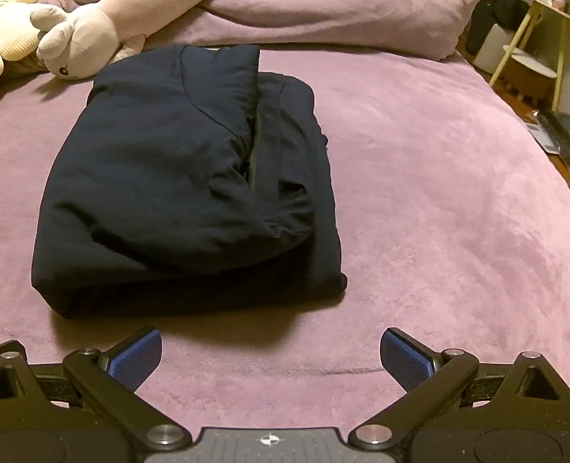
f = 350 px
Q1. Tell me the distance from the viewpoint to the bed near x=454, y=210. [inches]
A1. 15 inches

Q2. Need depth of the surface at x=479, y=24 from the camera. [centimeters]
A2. 175 centimeters

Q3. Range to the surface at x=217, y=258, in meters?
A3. 0.22 meters

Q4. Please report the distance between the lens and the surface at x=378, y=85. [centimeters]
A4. 57 centimeters

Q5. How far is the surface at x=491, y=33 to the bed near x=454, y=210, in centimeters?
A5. 209 centimeters

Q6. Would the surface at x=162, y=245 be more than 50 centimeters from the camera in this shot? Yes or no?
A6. No

